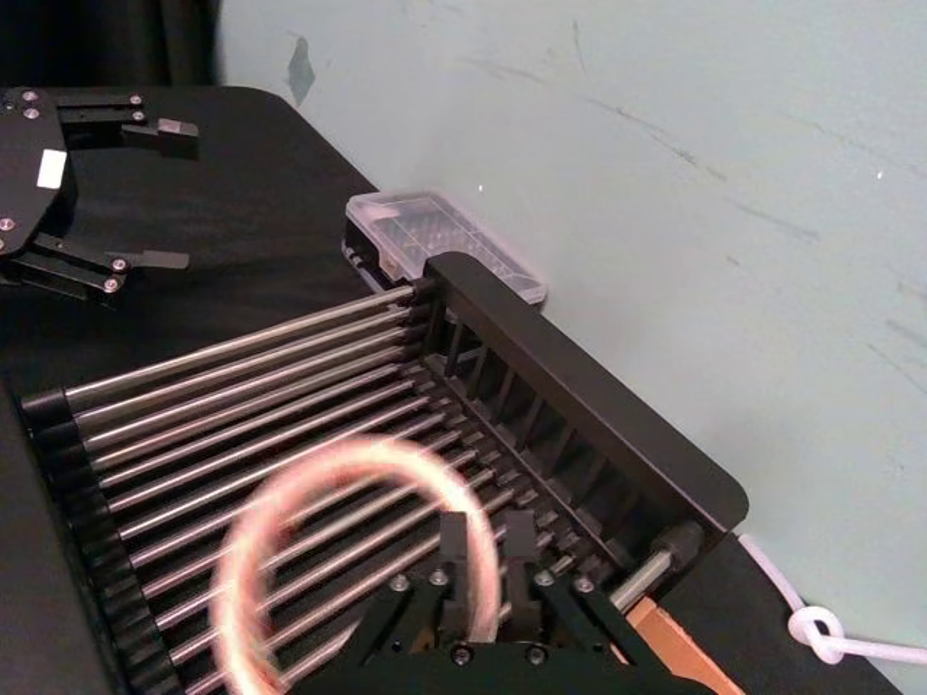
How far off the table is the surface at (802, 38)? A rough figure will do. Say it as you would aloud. twenty-four centimetres
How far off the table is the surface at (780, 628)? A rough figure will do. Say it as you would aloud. zero centimetres
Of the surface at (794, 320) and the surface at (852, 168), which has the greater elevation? the surface at (852, 168)
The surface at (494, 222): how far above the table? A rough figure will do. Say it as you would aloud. six centimetres
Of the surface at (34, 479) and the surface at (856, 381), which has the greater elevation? the surface at (856, 381)
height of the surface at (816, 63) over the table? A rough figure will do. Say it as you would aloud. twenty-three centimetres
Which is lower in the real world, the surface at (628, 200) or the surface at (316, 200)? the surface at (316, 200)
